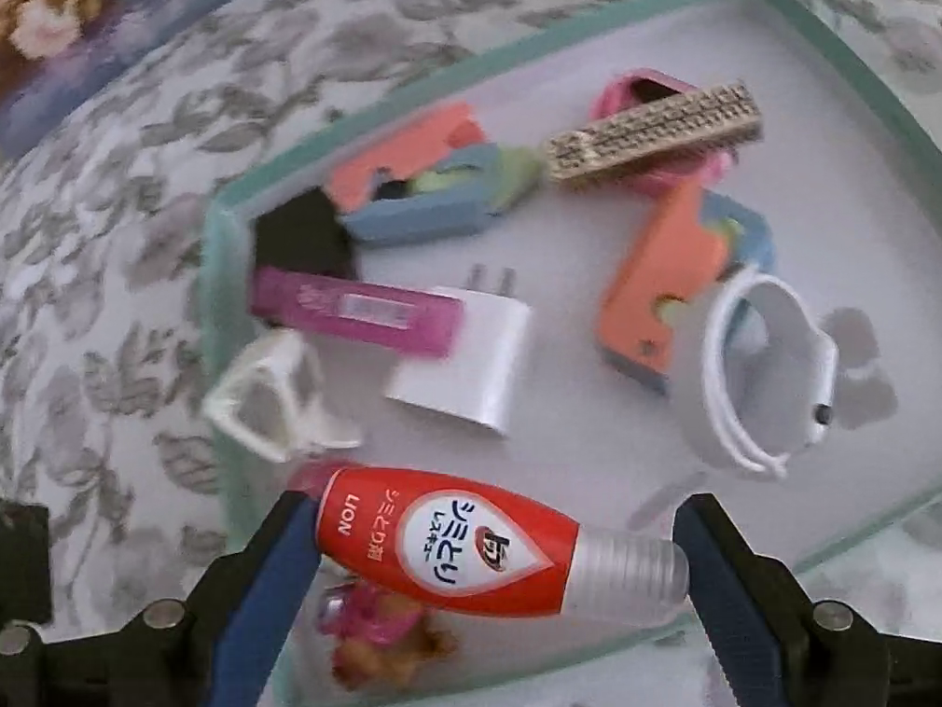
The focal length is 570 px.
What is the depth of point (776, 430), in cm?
14.9
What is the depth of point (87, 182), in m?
0.36
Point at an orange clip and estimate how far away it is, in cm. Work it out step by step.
Location: (416, 147)
Endpoints: (327, 196), (472, 118)
Size in the image = √((472 - 327)² + (196 - 118)²) = 165 px
Actual size ≈ 7.0 cm
Distance = focal length · actual size / size in the image = 570 · 7.0 / 165 = 24.2 cm
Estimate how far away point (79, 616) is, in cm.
22.1
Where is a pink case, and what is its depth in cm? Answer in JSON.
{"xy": [706, 168], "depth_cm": 19.2}
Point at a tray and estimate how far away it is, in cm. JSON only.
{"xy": [878, 228], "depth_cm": 18.0}
